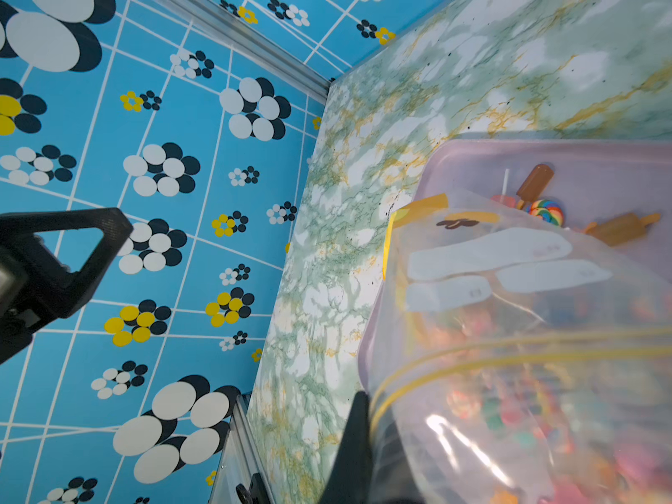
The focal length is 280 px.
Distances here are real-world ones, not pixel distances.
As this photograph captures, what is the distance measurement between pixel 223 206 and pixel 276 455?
462mm

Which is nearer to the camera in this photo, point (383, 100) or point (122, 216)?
point (122, 216)

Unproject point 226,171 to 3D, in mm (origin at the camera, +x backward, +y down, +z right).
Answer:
(-633, -164, -234)

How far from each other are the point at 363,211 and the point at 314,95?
42.3 cm

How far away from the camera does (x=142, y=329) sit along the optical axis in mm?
597

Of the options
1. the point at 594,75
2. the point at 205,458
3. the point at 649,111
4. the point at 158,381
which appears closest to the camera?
the point at 649,111

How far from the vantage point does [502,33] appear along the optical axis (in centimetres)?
26.8

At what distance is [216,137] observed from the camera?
615 mm

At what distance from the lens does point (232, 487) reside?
611 mm

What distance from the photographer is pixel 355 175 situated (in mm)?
454

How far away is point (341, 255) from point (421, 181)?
0.170m

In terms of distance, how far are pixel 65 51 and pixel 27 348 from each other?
461mm

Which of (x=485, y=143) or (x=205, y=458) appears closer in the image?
(x=485, y=143)

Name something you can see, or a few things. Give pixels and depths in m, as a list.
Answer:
- brown ice-lolly sweet (533, 181): 0.208 m

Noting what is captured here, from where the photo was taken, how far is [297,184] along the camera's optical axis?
711 millimetres

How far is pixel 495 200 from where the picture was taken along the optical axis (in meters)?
0.228

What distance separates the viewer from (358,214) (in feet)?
1.378

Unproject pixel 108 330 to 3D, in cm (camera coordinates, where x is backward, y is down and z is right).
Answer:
(-57.1, 13.6, -42.2)
